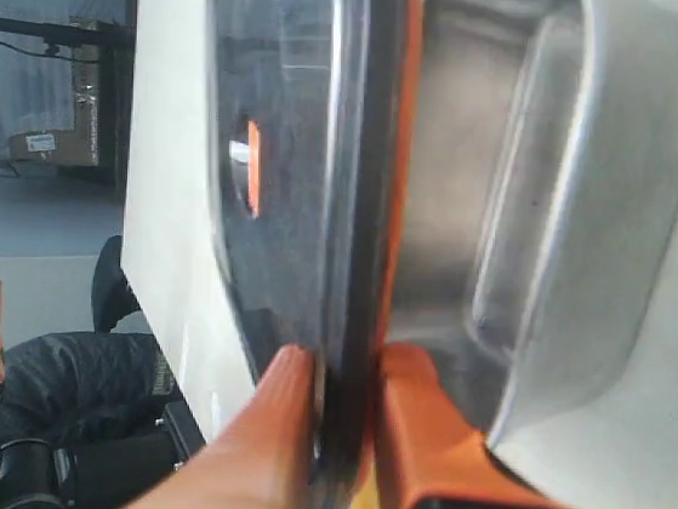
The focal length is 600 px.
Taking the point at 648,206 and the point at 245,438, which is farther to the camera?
the point at 648,206

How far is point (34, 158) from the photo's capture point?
184.9 centimetres

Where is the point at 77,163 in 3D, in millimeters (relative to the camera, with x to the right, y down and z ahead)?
(-815, -286, 1885)

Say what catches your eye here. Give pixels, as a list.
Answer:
- lid (295, 148)

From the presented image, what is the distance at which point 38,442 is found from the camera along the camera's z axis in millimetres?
522

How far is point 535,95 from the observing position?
20.2 centimetres

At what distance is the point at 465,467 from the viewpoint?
77 mm

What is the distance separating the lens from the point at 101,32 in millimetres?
1469

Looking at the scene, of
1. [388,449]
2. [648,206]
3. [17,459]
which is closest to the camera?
[388,449]

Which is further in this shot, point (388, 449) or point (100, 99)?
point (100, 99)

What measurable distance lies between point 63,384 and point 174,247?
1.219 feet

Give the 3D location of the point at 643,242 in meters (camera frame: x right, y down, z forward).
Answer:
(0.083, -0.003, 0.162)

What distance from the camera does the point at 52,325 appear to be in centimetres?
160.5

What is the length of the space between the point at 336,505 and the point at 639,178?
0.109 m

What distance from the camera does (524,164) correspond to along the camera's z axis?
0.208 meters

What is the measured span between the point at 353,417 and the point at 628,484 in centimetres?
12.2

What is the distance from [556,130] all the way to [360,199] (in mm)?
132

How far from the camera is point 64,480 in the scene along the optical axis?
509 mm
